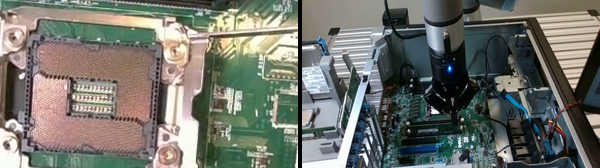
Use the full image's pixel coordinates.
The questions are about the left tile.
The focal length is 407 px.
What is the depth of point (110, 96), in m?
0.183
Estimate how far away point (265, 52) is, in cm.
18.8
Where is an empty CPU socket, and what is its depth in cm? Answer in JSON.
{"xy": [91, 95], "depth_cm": 18.2}
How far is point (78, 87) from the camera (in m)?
0.181
